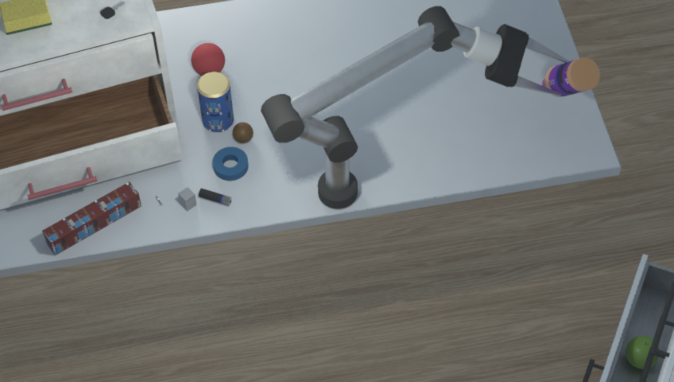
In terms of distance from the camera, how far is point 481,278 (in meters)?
3.46

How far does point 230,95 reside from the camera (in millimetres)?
2895

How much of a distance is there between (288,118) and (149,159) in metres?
0.42

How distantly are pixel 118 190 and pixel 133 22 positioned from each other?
329 millimetres

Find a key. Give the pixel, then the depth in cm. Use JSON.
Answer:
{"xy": [110, 11], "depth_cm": 279.2}

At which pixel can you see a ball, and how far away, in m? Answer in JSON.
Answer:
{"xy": [242, 132], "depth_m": 2.910}

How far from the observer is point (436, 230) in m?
3.54

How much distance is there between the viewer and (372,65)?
2680mm

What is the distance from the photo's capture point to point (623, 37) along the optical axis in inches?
153.16

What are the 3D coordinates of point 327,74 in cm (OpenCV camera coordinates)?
(-2.1, -24.7, 304.4)

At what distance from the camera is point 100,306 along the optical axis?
3429 mm

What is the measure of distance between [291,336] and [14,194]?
83.7 centimetres

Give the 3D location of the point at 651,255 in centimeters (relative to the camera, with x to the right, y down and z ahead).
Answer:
(76.4, 15.5, 349.1)

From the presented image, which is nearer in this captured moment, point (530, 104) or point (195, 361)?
point (530, 104)

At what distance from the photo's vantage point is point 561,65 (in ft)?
9.32

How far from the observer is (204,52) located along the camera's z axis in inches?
117.76

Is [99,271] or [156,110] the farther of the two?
[99,271]

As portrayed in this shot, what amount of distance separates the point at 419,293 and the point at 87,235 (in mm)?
942
